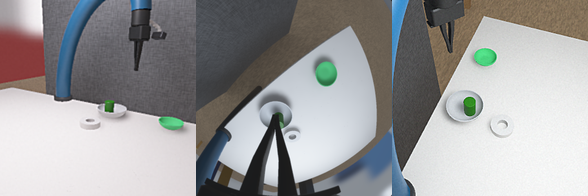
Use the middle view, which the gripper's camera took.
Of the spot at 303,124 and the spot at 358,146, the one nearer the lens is the spot at 303,124.
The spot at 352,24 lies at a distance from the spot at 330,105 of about 160.5 centimeters.
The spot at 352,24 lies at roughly 94.5 centimeters from the camera.
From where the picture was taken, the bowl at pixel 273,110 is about 31.7 centimeters away.
